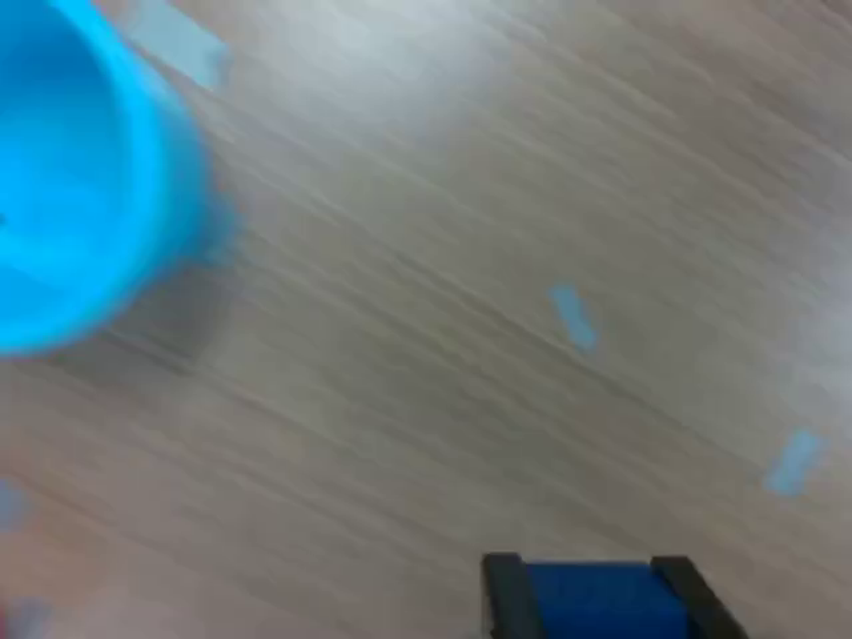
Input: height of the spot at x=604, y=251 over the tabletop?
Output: 0.0 inches.
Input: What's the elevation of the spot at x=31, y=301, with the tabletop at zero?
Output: 1.0 inches.
